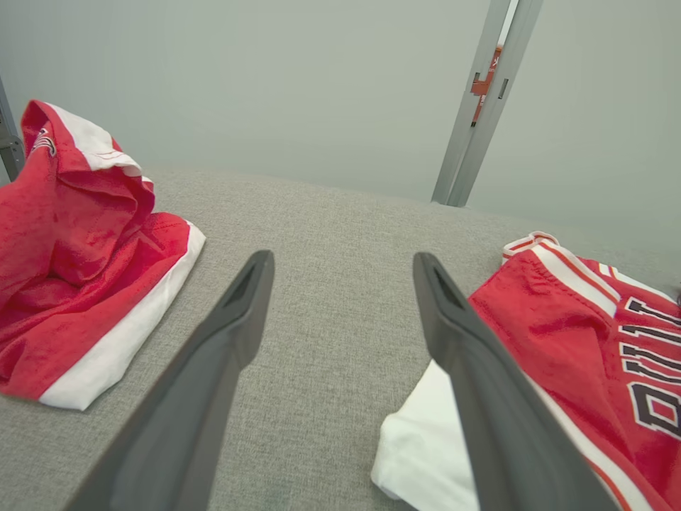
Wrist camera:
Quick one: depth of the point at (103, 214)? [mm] 217 millimetres.
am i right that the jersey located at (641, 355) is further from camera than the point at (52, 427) Yep.
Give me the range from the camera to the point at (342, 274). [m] 0.290 metres.
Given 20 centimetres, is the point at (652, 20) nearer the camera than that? Nope.
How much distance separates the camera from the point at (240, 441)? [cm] 17.8 centimetres.
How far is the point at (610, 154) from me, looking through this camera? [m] 0.670 metres.
